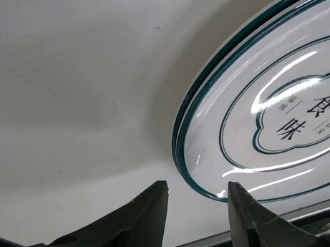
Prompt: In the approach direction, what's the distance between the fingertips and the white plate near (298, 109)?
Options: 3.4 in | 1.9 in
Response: 1.9 in

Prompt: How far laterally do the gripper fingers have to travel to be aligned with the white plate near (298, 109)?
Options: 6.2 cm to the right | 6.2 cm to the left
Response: 6.2 cm to the right

